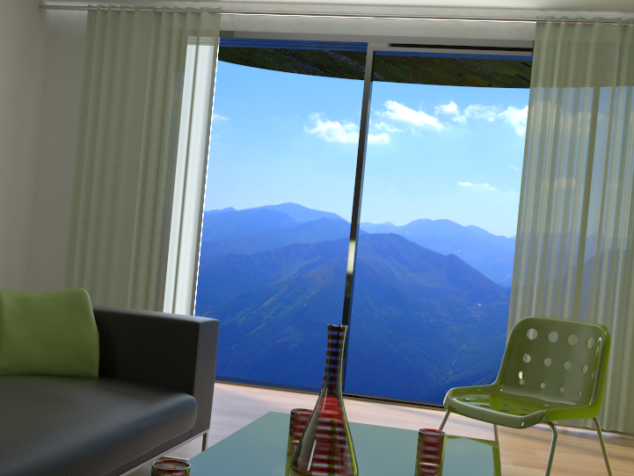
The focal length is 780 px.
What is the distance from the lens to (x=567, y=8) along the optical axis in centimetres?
494

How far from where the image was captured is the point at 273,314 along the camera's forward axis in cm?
1147

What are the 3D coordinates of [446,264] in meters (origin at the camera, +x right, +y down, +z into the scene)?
(1.88, 0.39, 11.32)

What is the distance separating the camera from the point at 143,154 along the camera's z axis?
5.57m

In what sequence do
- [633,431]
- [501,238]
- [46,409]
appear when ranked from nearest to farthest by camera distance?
[46,409], [633,431], [501,238]

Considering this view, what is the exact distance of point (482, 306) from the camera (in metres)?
11.2

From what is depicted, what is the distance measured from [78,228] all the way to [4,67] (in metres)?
1.19

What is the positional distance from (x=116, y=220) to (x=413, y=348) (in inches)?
263

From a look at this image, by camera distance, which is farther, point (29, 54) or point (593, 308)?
point (29, 54)

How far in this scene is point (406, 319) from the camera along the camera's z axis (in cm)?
1138

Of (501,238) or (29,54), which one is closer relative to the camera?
(29,54)

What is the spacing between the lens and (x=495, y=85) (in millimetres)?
11304

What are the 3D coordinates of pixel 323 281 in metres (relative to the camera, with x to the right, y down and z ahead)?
(0.09, 0.64, 11.52)

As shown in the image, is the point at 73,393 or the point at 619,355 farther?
the point at 619,355

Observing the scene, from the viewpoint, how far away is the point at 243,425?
4.12 metres

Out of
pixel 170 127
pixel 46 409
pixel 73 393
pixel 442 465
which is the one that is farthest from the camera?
pixel 170 127

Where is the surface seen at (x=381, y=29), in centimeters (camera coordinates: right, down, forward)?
(44, -141, 537)

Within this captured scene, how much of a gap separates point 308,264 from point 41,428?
9.40 m

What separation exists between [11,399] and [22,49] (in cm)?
383

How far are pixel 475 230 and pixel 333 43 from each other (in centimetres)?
629

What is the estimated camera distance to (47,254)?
5.81 meters

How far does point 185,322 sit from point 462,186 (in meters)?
8.72

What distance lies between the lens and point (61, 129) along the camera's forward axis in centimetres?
584
